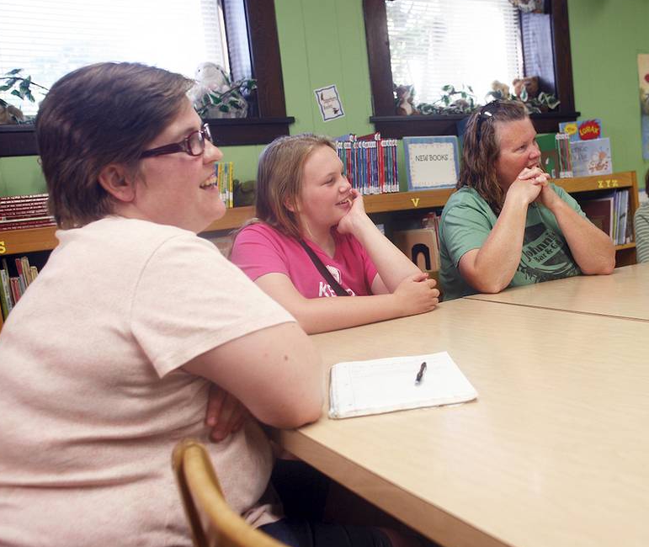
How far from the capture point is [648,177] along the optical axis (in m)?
2.49

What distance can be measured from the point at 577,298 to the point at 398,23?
2338 millimetres

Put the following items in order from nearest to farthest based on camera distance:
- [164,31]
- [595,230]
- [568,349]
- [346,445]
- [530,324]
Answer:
[346,445], [568,349], [530,324], [595,230], [164,31]

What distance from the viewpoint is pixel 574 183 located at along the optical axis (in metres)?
3.16

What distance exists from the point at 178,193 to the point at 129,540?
519 mm

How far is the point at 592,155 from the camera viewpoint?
3.37 m

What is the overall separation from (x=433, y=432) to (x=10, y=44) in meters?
2.52

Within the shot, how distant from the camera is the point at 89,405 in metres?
0.74

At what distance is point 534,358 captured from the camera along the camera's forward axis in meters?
0.99

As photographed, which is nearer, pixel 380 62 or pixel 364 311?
pixel 364 311

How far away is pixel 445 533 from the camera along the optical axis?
55cm

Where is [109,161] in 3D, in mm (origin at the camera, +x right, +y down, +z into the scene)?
(-324, -169, 887)

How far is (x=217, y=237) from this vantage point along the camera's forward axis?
244 cm

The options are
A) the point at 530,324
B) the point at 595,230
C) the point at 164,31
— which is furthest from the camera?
the point at 164,31

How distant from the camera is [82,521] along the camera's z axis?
718 millimetres

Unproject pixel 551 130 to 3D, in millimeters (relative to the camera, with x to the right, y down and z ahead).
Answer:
(1406, -882, 3621)

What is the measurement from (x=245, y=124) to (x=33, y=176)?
96 centimetres

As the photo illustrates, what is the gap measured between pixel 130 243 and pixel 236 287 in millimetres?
150

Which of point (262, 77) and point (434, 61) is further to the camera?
point (434, 61)

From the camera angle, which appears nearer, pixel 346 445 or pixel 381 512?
pixel 346 445

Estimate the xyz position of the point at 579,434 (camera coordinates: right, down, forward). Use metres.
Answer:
(0.29, 0.19, 0.68)

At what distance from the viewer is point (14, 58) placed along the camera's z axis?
8.05 ft

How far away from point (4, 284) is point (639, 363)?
6.43 ft
